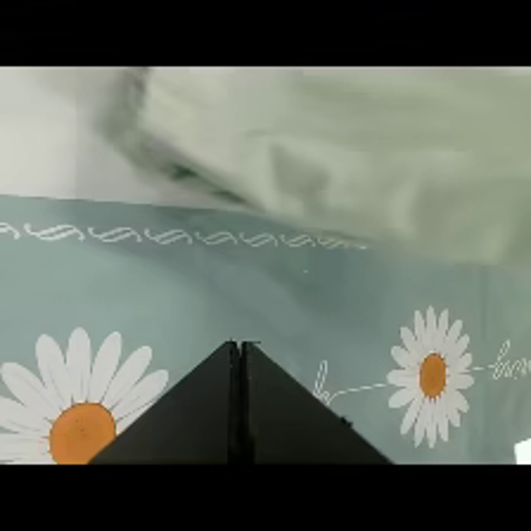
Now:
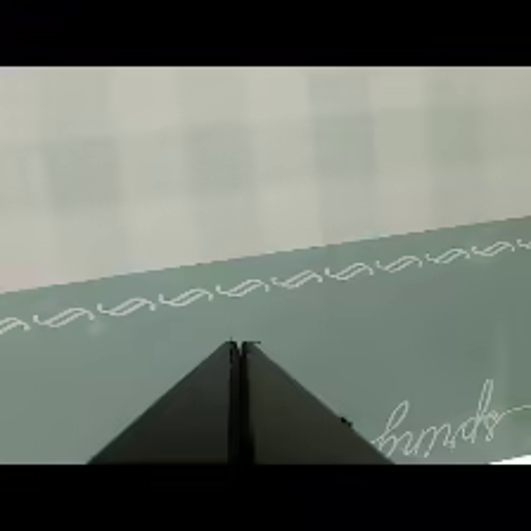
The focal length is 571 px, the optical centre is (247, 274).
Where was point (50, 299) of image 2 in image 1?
out of view
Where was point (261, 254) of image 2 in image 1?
[138, 203]
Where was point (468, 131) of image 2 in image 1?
[322, 134]
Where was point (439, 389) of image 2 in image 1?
[286, 366]
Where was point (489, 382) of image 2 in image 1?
[326, 364]
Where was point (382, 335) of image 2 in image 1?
[242, 305]
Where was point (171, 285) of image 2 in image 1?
[41, 215]
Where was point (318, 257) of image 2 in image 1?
[191, 217]
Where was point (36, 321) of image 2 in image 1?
out of view
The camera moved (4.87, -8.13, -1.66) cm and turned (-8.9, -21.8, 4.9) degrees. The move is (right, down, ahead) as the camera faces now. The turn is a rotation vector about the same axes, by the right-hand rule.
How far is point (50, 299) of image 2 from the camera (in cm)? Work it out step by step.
Same point in image 1: out of view, so can't triangulate
Estimated depth ≈ 31.5 cm
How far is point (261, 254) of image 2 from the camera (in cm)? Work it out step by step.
Same point in image 1: (138, 203)
Lens distortion: small
Without the rotation = (138, 203) rotated by (8.9, 21.8, -4.9) degrees = (348, 110)
Disparity in y = 110 - 254 = -144 px
Pixels from centre = 110 - 274 = -164 px
Depth = (focal length * move down - pixels from centre * move ahead) / disparity = (571 * (-8.13) - (-164) * (-1.66)) / (-144) = (-4642.23 - 272.24) / (-144) = -4914.47 / (-144) = 34.1 cm
